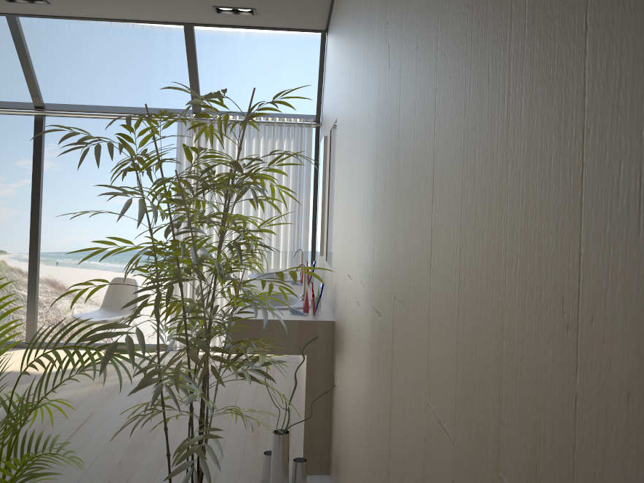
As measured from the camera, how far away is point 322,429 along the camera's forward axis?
331 centimetres

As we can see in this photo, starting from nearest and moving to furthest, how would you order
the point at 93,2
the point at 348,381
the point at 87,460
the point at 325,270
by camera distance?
1. the point at 348,381
2. the point at 87,460
3. the point at 325,270
4. the point at 93,2

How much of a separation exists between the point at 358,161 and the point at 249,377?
33.0 inches

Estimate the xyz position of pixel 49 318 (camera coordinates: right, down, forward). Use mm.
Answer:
(-6316, 1784, 15309)

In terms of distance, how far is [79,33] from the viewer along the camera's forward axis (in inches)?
593

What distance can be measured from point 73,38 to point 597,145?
16439 millimetres

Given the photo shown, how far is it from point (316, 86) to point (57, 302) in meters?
8.00

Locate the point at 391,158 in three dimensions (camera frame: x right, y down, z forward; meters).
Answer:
(0.16, -0.20, 1.52)

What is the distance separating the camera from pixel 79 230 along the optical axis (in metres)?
15.4

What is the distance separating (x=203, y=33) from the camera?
1571 cm

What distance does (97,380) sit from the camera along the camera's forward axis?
488 centimetres

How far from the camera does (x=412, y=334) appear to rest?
47.4 inches

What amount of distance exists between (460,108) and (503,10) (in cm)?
20

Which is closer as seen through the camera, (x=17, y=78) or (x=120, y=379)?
(x=120, y=379)

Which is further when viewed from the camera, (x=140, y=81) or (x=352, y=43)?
(x=140, y=81)

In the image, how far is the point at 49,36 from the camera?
14.8 m

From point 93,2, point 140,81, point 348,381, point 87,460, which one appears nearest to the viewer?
point 348,381

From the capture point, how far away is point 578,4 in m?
0.52

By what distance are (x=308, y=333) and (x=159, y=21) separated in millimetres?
3062

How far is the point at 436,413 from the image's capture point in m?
1.00

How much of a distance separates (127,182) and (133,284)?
10.8 meters

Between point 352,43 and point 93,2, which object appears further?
point 93,2

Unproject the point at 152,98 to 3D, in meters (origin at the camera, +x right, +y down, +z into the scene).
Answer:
(-4.14, -3.50, 15.65)
